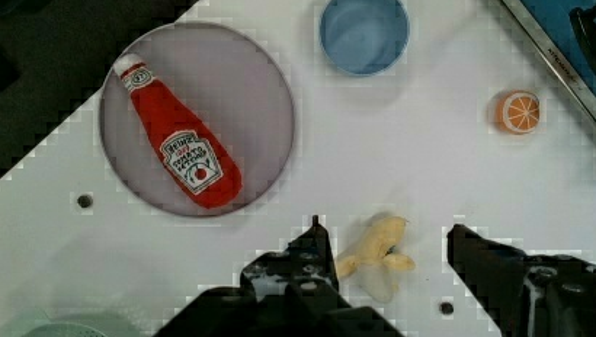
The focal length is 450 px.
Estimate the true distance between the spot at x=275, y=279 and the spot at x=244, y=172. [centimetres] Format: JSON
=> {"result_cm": 48.7}
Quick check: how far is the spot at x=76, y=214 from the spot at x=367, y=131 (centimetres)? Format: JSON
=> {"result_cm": 40.2}
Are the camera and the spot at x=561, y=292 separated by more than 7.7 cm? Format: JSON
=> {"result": true}
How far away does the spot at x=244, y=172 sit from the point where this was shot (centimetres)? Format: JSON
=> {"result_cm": 59.8}
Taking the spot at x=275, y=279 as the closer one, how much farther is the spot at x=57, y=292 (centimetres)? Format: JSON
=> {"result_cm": 48.2}
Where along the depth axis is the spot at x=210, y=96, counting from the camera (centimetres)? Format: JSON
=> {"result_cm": 59.5}
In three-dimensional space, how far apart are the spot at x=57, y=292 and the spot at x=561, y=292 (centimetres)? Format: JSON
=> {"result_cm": 63.3}
